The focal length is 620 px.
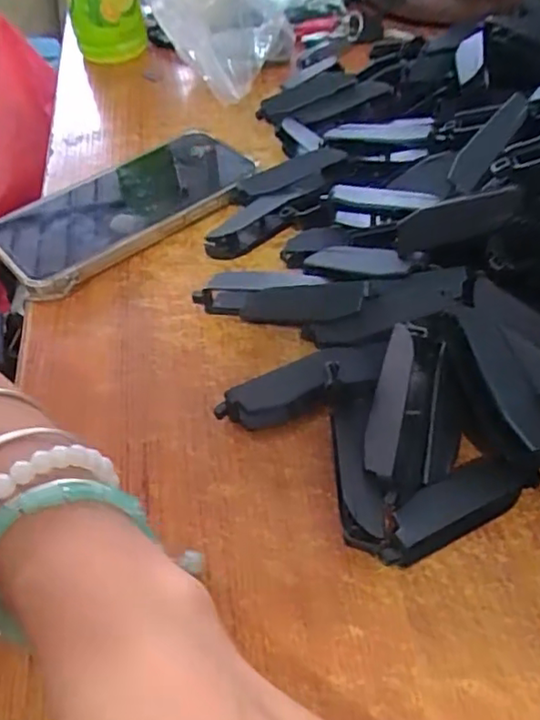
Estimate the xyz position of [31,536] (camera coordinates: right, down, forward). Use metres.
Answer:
(-0.074, 0.055, 0.192)

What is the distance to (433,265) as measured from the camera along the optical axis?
30.4 centimetres

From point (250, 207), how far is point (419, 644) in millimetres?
259

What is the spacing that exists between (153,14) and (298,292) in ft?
1.199

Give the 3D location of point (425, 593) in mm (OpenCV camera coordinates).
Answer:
(58, 88, 231)

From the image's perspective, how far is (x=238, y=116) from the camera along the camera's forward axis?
494 millimetres

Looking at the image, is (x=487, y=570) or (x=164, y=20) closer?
(x=487, y=570)

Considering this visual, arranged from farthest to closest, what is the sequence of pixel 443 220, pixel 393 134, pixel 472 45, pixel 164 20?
1. pixel 164 20
2. pixel 472 45
3. pixel 393 134
4. pixel 443 220

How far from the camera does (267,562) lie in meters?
0.242

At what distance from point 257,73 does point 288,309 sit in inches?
10.86

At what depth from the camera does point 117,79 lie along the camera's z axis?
54.9cm

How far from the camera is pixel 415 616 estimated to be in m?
0.225

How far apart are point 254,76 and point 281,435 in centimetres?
34.0

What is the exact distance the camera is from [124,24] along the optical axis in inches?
20.59

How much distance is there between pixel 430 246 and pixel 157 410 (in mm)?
153

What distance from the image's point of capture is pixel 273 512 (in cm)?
25.7

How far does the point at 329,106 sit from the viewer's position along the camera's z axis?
0.445 m

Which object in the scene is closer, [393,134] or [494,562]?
[494,562]

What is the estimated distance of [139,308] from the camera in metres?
0.343

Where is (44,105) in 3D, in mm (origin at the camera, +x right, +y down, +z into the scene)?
(-280, -316, 777)

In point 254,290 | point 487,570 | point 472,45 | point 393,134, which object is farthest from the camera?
point 472,45

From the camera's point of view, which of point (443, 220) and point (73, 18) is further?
point (73, 18)
